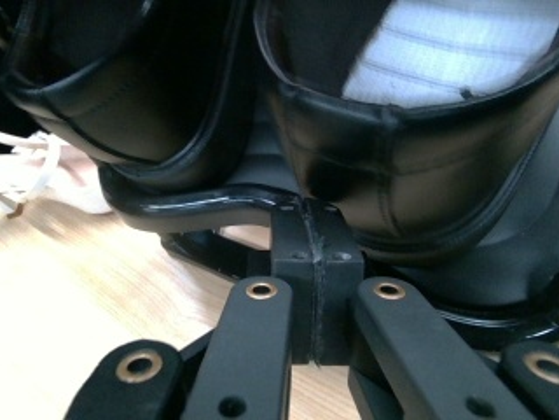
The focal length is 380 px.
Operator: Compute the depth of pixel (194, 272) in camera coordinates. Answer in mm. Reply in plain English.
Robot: Pixel (194, 272) has a depth from the camera of 307 mm.
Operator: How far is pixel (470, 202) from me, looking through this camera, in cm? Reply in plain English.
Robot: The range from the camera to pixel (470, 202) is 12.7 cm.
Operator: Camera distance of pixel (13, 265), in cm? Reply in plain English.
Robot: The estimated depth of pixel (13, 265) from the camera is 36.1 cm.
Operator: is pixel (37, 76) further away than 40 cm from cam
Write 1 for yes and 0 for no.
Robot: 0
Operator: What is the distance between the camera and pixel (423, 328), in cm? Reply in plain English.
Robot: From where the picture was taken, pixel (423, 328) is about 6.3 cm away.
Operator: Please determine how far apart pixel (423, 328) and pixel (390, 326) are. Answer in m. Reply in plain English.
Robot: Straight-line distance, pixel (423, 328) to pixel (390, 326): 0.005 m.
